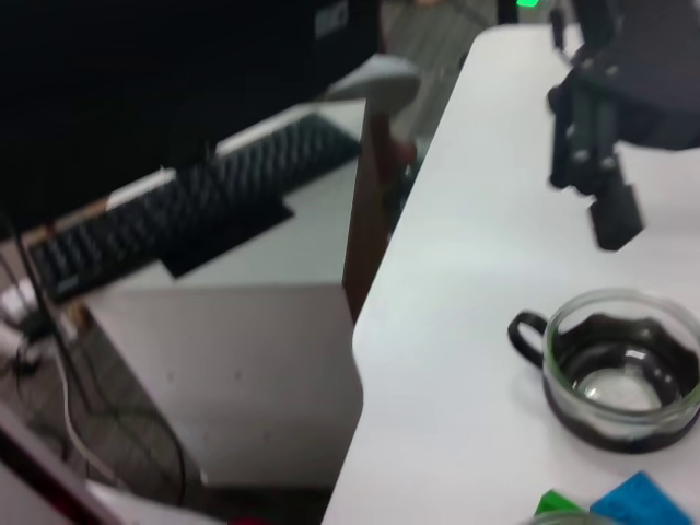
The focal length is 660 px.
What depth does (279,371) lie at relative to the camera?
2.770ft

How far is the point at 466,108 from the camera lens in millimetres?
558

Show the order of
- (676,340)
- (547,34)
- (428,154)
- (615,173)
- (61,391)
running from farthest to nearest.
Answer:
(61,391) > (547,34) > (428,154) > (676,340) > (615,173)

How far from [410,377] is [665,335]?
5.29 inches

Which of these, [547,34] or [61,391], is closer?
[547,34]

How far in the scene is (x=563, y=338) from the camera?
13.38 inches

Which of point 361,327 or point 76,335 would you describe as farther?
point 76,335

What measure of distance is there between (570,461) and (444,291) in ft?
0.43

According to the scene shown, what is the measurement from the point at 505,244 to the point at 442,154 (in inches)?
4.47

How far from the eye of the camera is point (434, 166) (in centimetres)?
51.2

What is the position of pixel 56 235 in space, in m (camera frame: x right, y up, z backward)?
(-0.359, 0.037, -0.799)

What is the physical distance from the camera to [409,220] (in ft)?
1.55

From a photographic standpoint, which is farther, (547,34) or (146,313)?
(146,313)

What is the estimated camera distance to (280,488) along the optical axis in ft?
3.59

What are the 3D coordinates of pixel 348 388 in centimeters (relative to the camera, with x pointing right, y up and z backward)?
(-1.1, -15.9, -85.9)

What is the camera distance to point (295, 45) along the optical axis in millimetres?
761

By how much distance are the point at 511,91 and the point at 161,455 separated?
0.96 metres

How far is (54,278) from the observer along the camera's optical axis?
29.54 inches

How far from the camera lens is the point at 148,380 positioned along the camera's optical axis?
2.922 ft

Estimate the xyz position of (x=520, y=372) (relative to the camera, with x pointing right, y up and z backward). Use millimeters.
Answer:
(91, -59, -369)

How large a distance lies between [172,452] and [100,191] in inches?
26.43

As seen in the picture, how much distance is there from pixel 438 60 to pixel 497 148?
1.60 meters

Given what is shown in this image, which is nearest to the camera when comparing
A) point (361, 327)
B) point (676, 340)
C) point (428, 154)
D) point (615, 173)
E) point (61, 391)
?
point (615, 173)
